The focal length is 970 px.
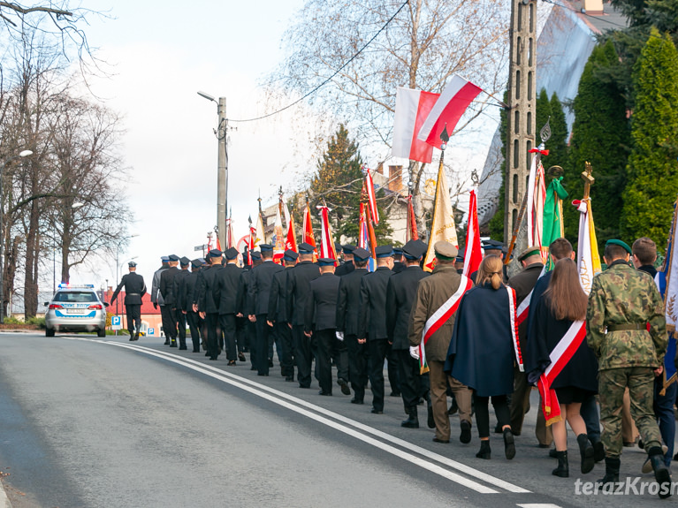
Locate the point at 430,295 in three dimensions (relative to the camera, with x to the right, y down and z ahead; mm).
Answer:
(970, 442, 10282)

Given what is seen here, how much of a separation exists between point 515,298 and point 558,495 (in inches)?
100

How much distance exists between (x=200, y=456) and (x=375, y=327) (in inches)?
154

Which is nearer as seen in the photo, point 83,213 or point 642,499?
point 642,499

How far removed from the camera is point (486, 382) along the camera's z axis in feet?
30.0

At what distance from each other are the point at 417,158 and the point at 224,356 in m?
6.03

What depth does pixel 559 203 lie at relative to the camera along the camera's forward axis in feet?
45.1

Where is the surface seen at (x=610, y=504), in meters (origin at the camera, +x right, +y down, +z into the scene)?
(2.03, 1.88, 7.23)

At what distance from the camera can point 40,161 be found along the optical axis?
4914cm

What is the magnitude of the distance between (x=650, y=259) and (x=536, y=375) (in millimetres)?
1423

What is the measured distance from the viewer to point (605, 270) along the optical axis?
7890 mm

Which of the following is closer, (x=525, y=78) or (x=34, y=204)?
(x=525, y=78)

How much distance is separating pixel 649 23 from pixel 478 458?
20.0 metres

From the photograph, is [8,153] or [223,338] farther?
[8,153]

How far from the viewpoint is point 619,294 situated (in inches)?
304

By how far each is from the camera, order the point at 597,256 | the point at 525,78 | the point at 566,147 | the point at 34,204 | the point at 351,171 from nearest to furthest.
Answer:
the point at 597,256, the point at 525,78, the point at 566,147, the point at 34,204, the point at 351,171

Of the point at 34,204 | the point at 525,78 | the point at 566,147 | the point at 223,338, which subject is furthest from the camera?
the point at 34,204

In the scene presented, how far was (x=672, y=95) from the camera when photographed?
77.4 feet

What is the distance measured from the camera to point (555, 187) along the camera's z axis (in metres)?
13.6

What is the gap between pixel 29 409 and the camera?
1174 centimetres

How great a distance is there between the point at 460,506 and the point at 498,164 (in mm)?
28898

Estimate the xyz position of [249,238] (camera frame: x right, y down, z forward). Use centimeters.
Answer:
(-259, -46, 2800)

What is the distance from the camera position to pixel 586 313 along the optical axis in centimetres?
806
